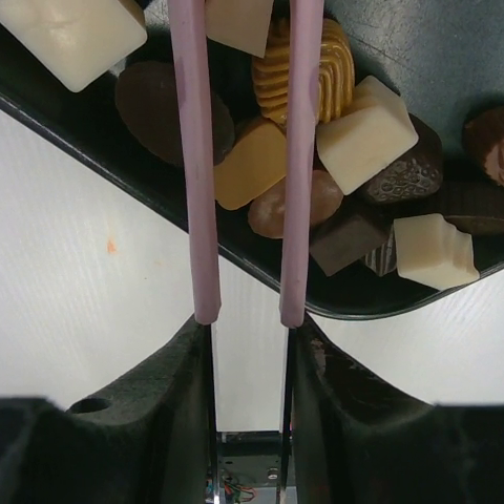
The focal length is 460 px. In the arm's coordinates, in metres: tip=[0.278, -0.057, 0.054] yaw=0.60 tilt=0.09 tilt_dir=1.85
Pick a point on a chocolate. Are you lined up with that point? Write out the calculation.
Chocolate: pixel (361, 137)
Spot straight below the gripper: (249, 263)
Error right in the image ≈ 0.032 m
Error up in the image ≈ 0.052 m
Image right, in the arm's axes = (cos(yaw), sin(yaw)) = (cos(0.60), sin(0.60)) = (0.825, 0.565)
Image up, in the arm's axes = (-sin(yaw), cos(yaw)) = (-0.565, 0.825)
Move = error right × image right + error up × image up = 0.032 × (0.825, 0.565) + 0.052 × (-0.565, 0.825) = (-0.003, 0.061) m
New position = tip + move = (0.278, -0.057) + (-0.003, 0.061) = (0.275, 0.004) m
Length of the move = √((-0.003)² + 0.061²) = 0.061 m
Lined up (within 0.02 m)? 0.061 ≥ 0.02, so no
